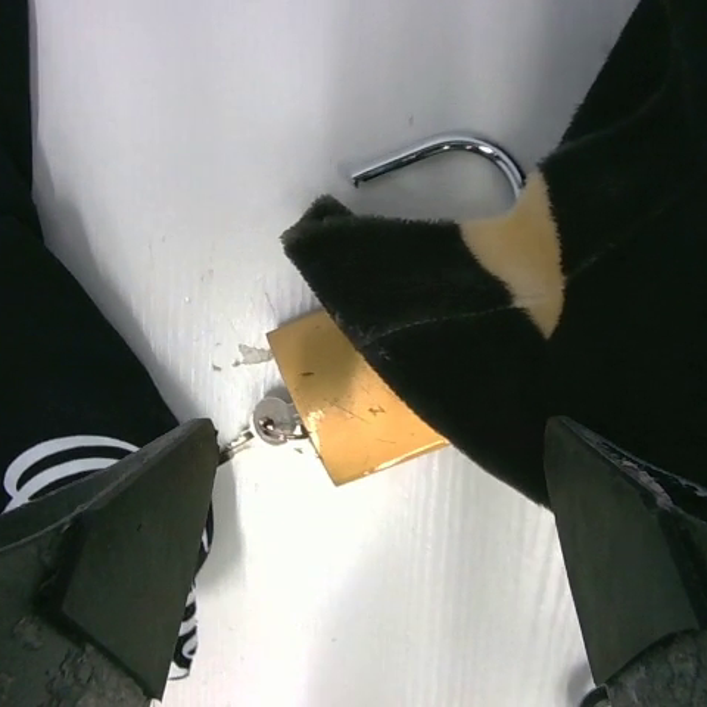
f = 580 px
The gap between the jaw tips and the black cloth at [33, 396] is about 0.131 m.
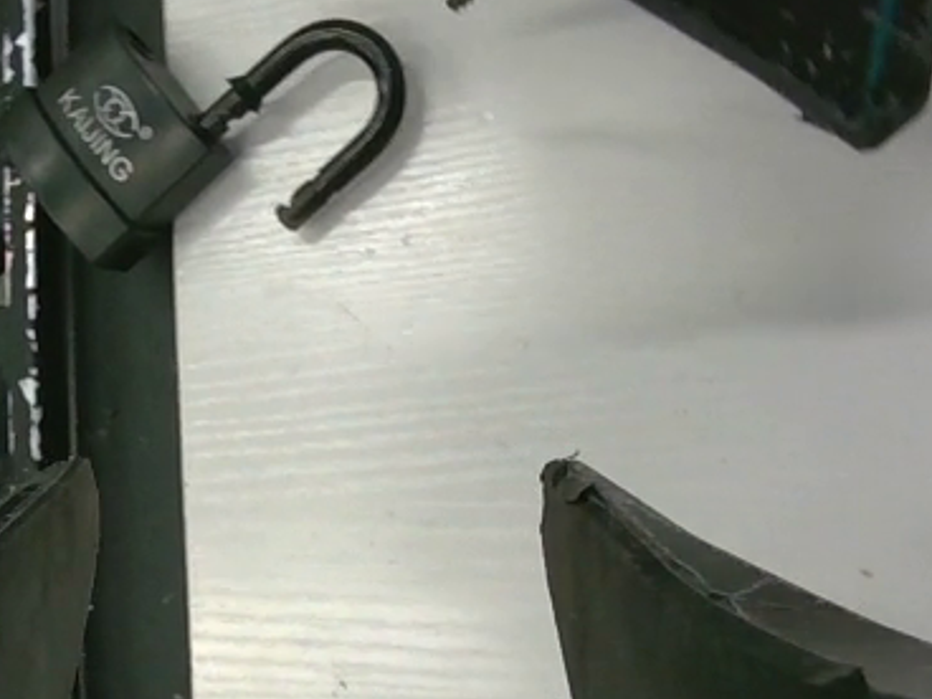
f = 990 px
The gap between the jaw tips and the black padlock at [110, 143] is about 0.155 m.
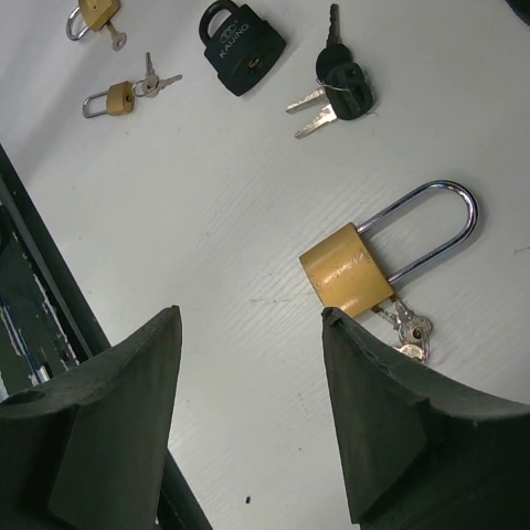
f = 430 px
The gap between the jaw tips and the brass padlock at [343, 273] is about 0.150 m.
